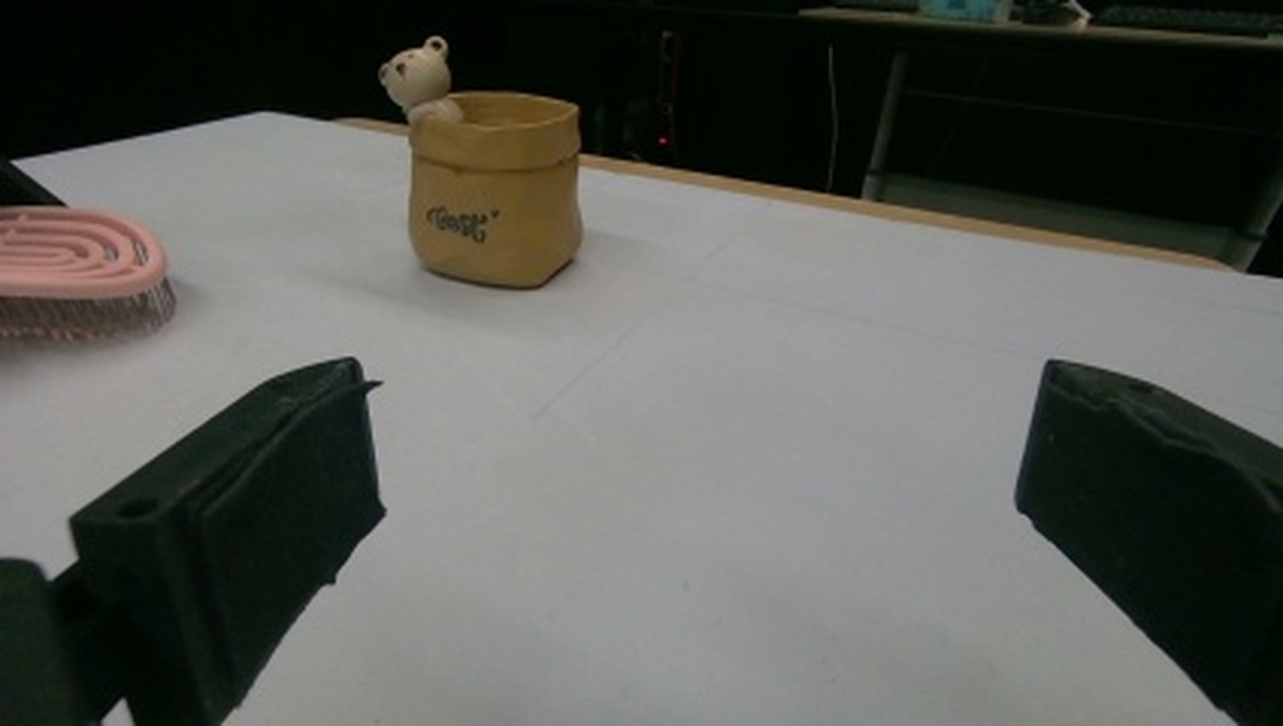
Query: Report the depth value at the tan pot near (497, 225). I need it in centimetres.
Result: 29.7 centimetres.
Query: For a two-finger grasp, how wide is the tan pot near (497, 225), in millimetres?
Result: 76 millimetres.
